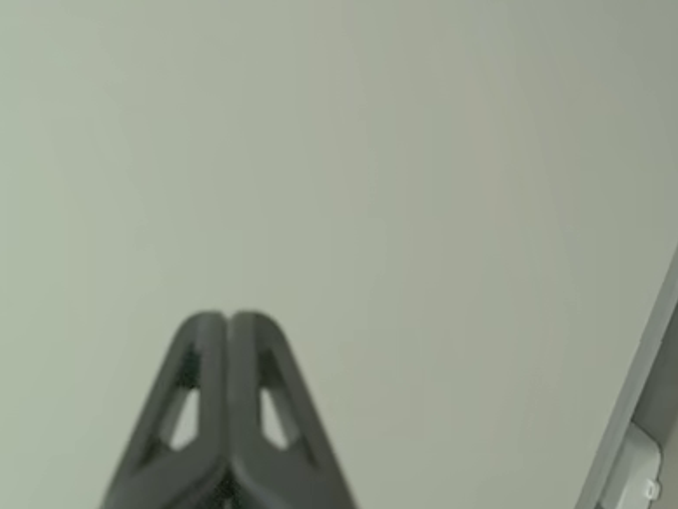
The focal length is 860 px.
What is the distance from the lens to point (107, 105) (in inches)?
26.93

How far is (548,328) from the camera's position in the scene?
0.827 meters

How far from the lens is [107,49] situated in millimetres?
664

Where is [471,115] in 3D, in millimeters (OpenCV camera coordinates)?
(106, -114, 726)

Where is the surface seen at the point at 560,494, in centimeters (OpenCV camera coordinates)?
(23.2, 25.5, 92.3)

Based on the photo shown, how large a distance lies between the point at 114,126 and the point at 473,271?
0.343m

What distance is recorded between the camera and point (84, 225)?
0.726 metres

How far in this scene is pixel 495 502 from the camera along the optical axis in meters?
0.920

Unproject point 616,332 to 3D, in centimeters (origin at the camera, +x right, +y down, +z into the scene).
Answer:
(25.9, 7.4, 83.8)

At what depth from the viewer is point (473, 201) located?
0.760 m

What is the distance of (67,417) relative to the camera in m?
0.811

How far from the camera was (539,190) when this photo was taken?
0.764 metres

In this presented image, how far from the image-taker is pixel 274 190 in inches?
28.87

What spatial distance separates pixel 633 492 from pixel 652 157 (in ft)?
1.259

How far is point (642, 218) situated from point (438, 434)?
0.283 meters
